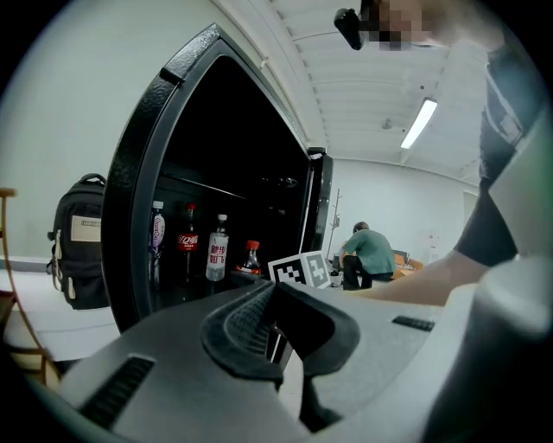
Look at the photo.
(1) Which is nearer to us in this shot, the spot at pixel (379, 135) or the spot at pixel (392, 244)?
Solution: The spot at pixel (379, 135)
(2) Does the spot at pixel (187, 185) or the spot at pixel (308, 132) sit farther from the camera?
Solution: The spot at pixel (308, 132)
(3) Pick the nearer of the spot at pixel (174, 288) and the spot at pixel (301, 130).
Solution: The spot at pixel (174, 288)
(4) Camera-to-spot at pixel (182, 244) range, in feet?
Solution: 1.0 ft
